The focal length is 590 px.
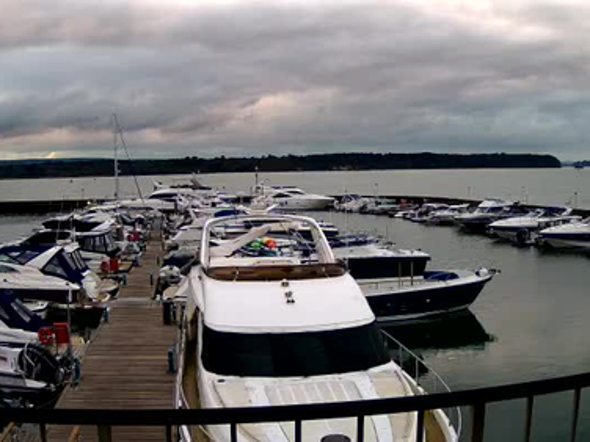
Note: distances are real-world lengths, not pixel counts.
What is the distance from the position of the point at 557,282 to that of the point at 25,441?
2843 centimetres

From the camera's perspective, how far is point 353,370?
26.8 feet

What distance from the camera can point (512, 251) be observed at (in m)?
42.2

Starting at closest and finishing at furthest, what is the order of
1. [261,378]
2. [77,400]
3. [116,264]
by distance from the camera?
[261,378], [77,400], [116,264]

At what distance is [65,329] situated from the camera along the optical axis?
16.4 metres

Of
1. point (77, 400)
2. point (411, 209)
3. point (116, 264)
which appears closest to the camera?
point (77, 400)

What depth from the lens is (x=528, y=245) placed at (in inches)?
1744

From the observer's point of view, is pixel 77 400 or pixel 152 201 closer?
pixel 77 400

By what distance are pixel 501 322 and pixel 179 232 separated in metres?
17.6

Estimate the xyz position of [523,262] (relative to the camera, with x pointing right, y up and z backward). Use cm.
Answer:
(1424, -262, -3765)

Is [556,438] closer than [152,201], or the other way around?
[556,438]

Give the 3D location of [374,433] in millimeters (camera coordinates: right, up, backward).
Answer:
(864, -2333, -6498)

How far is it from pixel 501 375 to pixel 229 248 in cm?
879

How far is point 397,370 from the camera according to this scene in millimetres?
8328

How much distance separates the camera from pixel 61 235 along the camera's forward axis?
3595cm

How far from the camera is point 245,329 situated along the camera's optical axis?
8281mm

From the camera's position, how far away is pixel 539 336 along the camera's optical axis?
71.0ft

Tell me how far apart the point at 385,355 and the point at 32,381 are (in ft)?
29.7

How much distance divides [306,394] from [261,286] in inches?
99.0

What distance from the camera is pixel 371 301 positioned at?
21.3 metres

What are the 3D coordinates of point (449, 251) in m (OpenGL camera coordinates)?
(10.96, -2.20, -42.62)

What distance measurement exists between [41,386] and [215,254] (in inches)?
229

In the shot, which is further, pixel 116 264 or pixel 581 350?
pixel 116 264
